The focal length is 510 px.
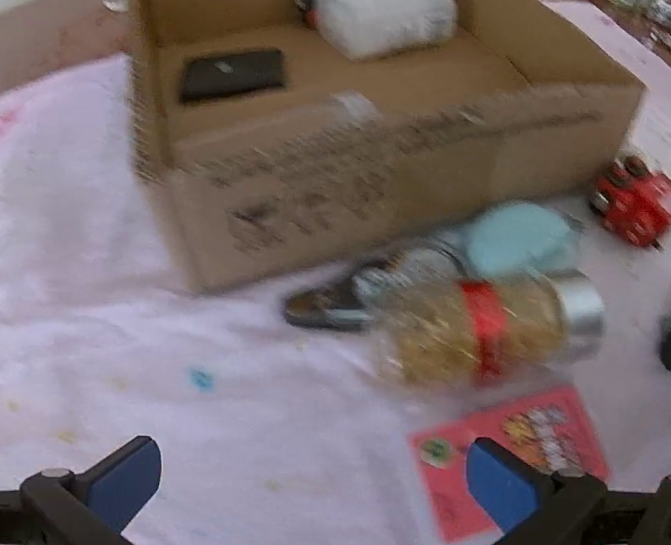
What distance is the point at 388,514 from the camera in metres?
0.17

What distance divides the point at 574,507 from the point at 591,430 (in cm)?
12.3

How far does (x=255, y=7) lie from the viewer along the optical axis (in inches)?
13.99

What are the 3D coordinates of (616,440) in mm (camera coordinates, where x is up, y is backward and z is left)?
(-69, -187, -123)

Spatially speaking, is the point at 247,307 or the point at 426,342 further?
the point at 247,307

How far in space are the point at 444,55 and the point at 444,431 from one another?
27.1cm

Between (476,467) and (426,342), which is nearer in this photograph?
(476,467)

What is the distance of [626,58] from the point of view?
15.41 inches

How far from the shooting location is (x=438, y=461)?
17.3 centimetres

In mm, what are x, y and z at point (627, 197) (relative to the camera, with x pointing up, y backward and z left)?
(44, -241, -157)

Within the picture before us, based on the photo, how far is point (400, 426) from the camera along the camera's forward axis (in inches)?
7.58

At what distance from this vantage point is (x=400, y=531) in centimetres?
16.8

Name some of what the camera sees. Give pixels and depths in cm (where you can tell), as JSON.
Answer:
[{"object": "red toy train", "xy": [639, 200], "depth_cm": 24.2}, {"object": "pale blue case", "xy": [519, 237], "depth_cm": 22.5}, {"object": "gold-filled jar", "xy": [485, 332], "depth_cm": 17.2}, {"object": "white packet", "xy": [385, 15], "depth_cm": 30.6}, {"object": "pink card", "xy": [512, 452]}, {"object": "black wallet", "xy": [233, 73], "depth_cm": 30.3}]

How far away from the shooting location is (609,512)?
0.08m

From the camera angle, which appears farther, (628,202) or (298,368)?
(628,202)

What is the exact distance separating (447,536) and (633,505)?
9.9 cm

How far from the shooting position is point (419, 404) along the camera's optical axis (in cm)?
19.8
